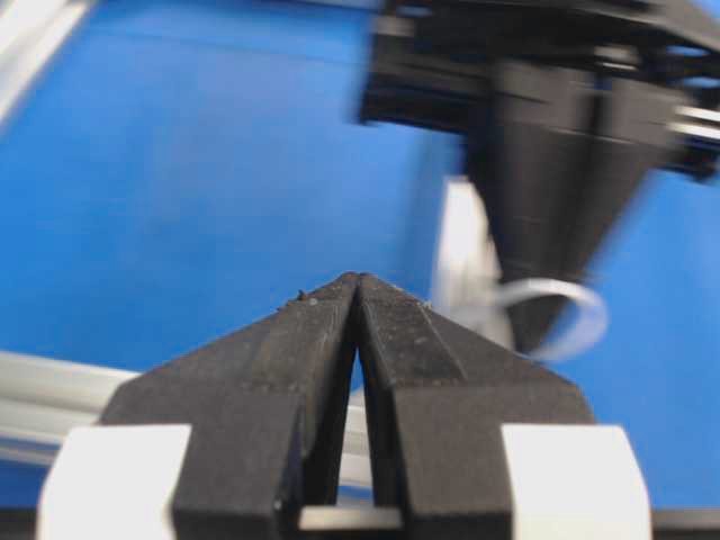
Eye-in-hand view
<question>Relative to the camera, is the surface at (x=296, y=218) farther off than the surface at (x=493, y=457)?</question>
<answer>yep</answer>
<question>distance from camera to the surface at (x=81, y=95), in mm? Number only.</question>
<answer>387</answer>
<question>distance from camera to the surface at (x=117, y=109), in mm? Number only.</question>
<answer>384</answer>
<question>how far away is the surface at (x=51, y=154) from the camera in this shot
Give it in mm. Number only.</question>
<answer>365</answer>
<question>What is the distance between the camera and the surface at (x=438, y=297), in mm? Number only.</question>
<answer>330</answer>
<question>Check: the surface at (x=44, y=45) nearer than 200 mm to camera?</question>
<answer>nope</answer>
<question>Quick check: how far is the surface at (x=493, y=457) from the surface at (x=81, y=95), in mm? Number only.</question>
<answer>374</answer>
